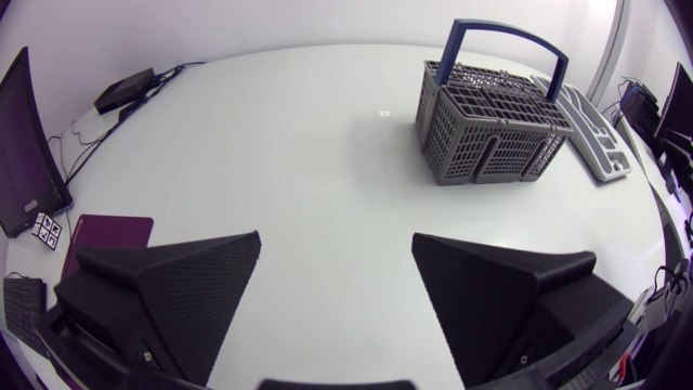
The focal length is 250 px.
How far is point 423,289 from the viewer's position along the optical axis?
23.3 cm

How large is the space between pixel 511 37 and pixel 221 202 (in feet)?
3.387

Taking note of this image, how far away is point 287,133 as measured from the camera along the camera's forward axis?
0.398 m

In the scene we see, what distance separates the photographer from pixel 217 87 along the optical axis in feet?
1.729

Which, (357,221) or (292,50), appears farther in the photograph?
(292,50)

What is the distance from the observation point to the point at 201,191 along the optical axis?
0.324 m

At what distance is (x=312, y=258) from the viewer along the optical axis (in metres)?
0.261

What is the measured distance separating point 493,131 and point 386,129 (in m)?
0.188

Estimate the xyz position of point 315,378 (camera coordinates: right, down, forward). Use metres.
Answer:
(-0.020, 0.194, 0.176)

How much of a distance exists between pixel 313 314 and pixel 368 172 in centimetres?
19.9

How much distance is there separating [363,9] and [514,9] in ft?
1.853

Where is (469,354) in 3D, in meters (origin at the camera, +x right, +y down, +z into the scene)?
(0.043, 0.058, 0.055)

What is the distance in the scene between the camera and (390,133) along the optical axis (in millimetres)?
391

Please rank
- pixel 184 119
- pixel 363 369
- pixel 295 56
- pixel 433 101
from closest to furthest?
pixel 363 369 → pixel 433 101 → pixel 184 119 → pixel 295 56

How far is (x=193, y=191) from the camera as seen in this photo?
32.4 cm

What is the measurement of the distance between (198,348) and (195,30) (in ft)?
2.684

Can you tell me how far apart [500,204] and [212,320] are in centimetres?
36.3

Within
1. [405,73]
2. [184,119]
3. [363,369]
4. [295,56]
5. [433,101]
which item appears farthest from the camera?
[295,56]

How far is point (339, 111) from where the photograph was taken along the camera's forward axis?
1.423 ft

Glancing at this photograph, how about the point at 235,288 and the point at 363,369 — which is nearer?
the point at 235,288

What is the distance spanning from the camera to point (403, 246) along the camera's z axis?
267 mm

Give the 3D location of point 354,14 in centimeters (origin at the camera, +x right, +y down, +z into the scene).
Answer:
(5.3, -47.3, 60.4)

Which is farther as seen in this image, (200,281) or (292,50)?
(292,50)
